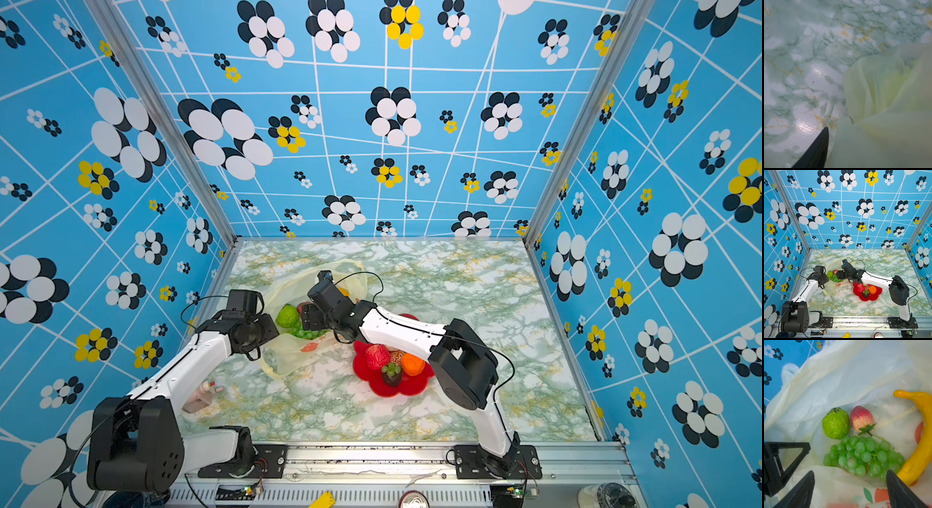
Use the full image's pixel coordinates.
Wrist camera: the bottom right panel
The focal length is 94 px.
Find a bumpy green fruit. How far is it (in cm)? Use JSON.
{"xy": [835, 423], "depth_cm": 21.0}
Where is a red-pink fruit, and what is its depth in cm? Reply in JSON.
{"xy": [861, 418], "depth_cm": 20.0}
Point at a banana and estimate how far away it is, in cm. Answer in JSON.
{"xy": [926, 434], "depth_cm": 16.3}
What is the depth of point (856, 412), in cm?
20.7
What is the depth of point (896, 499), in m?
0.074
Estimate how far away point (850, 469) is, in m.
0.180
